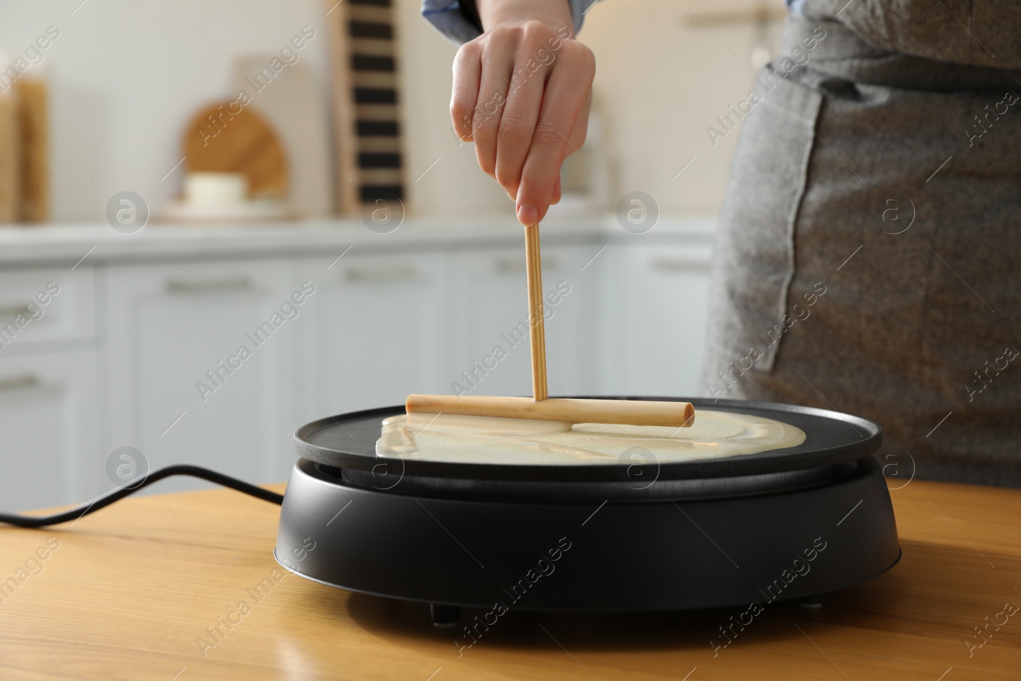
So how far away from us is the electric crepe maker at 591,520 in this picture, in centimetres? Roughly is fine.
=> 82cm
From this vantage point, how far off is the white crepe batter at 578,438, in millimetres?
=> 925mm
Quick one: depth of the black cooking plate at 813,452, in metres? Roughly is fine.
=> 0.85m
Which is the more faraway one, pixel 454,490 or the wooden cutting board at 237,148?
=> The wooden cutting board at 237,148
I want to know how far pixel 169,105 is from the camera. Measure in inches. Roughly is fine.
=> 131in
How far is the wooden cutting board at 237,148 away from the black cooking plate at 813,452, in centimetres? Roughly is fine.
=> 266cm
